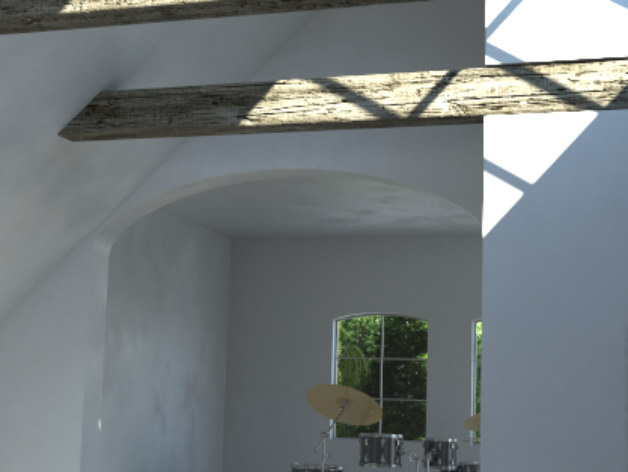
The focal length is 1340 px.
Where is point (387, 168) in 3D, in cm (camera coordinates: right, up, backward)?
(43, 40, -802)

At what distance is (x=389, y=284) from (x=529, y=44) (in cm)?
685

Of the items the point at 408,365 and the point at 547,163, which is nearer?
the point at 547,163

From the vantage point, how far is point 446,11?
8047mm

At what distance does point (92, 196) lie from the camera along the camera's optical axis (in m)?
8.15

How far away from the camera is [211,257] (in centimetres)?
1328

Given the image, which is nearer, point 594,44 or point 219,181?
point 594,44

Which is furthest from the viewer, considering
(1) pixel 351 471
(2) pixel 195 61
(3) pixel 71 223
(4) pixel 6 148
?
(1) pixel 351 471

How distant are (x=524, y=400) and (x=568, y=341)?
1.12 feet

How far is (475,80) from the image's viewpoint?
21.8 feet

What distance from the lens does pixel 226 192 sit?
1104 cm

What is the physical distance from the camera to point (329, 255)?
1347 cm

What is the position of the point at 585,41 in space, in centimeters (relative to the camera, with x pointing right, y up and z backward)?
(128, 92, -648)

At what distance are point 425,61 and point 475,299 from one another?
5.28 meters

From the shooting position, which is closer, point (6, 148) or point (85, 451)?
point (6, 148)

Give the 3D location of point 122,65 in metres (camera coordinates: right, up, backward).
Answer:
(-1.04, 0.92, -7.20)

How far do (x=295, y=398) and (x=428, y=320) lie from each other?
1.55 metres

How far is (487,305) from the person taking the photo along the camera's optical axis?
6.44 meters

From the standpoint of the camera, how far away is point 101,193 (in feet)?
26.9

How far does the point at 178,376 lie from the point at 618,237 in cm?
682

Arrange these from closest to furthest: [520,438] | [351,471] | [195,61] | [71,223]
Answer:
1. [520,438]
2. [195,61]
3. [71,223]
4. [351,471]

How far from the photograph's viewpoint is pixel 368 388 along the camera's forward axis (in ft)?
43.5

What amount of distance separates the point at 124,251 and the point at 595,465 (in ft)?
19.6
